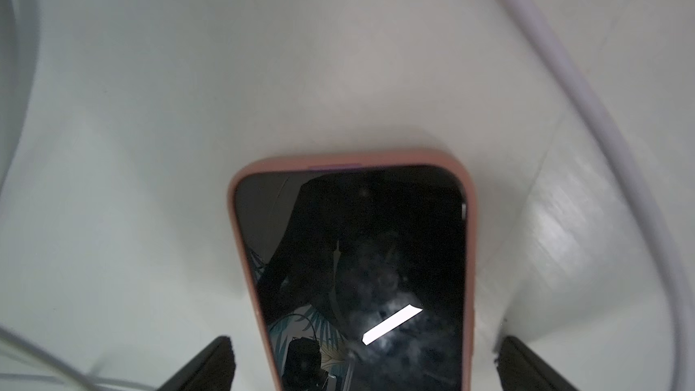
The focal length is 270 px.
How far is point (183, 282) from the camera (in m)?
0.116
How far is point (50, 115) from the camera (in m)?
0.101
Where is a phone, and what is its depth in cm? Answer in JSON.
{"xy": [356, 229], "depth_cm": 8.5}
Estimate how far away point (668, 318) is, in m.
0.084
